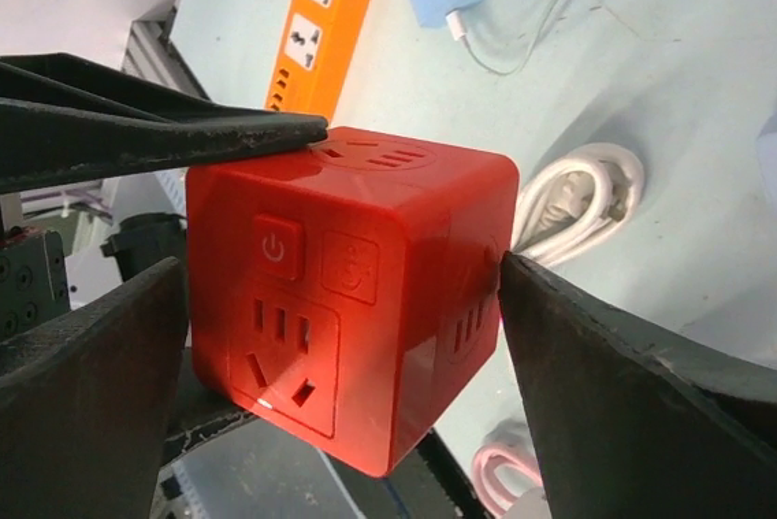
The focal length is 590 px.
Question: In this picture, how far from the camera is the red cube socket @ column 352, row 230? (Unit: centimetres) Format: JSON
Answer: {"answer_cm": 11.0}

